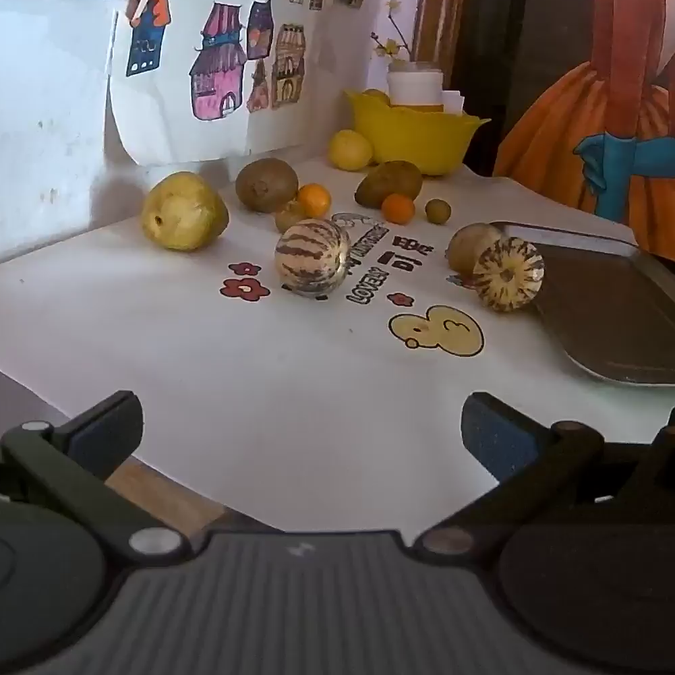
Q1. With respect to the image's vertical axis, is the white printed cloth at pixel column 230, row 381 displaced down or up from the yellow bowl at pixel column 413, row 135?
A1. Down.

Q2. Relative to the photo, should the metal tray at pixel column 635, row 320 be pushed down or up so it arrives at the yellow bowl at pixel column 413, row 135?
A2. Up.

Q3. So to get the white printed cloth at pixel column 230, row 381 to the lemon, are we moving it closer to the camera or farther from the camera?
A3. Farther.

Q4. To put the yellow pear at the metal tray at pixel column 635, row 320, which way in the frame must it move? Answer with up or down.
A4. Down.

